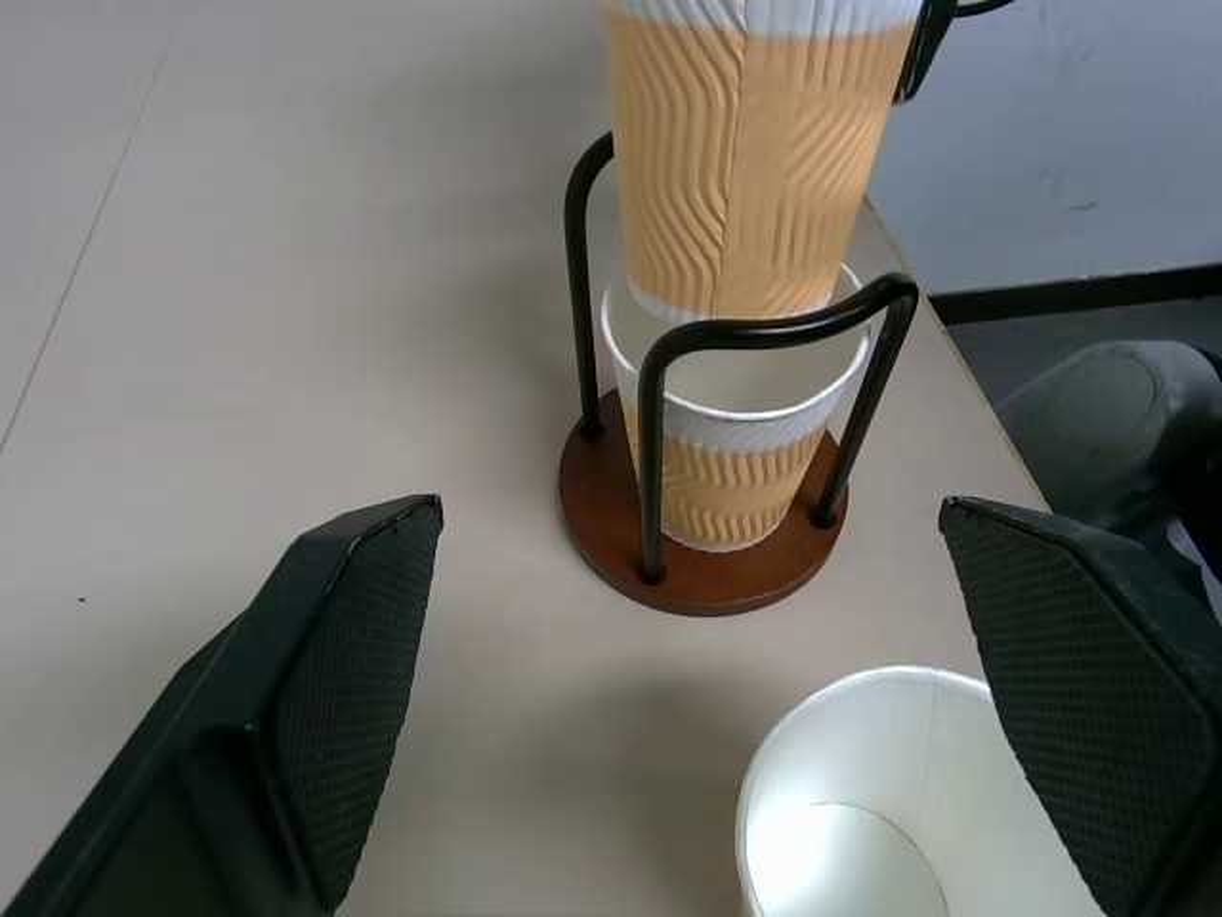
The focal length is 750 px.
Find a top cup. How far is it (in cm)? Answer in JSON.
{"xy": [753, 104], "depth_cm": 13.5}
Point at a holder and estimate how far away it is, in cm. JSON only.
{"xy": [673, 577], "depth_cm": 25.1}
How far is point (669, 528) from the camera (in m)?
0.251
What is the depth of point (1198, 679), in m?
0.060
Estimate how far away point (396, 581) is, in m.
0.087
